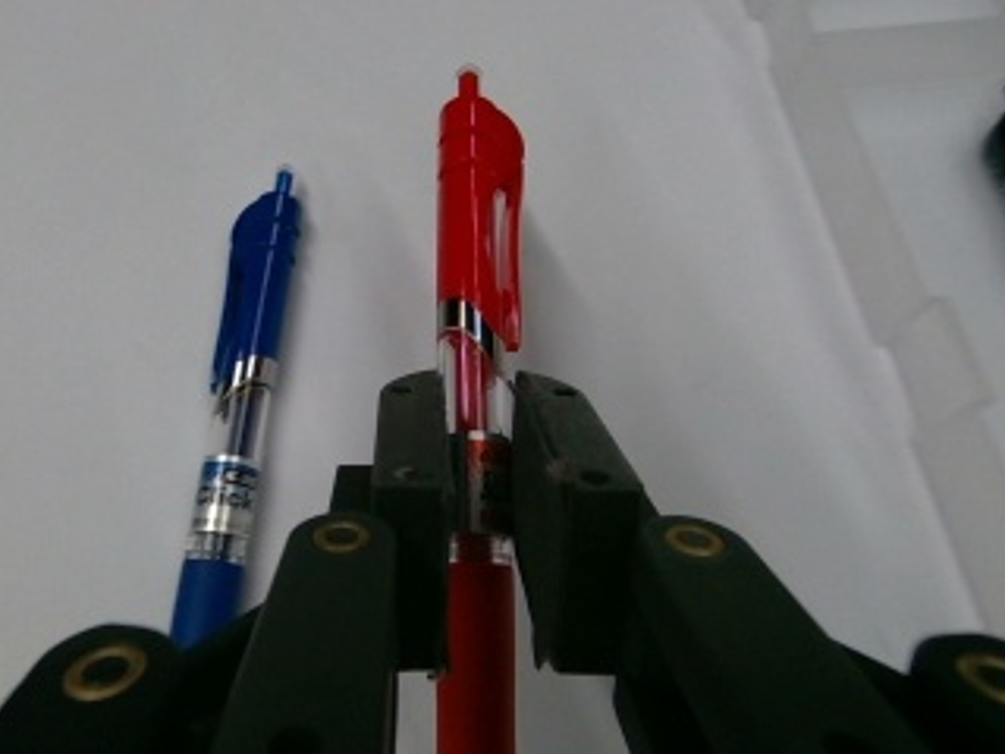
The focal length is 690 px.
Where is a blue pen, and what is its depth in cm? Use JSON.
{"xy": [268, 230], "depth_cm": 15.9}
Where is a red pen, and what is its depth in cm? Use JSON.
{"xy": [478, 177], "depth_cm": 11.0}
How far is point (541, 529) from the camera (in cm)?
7.7
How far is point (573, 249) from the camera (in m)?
0.16
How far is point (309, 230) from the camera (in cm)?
17.0
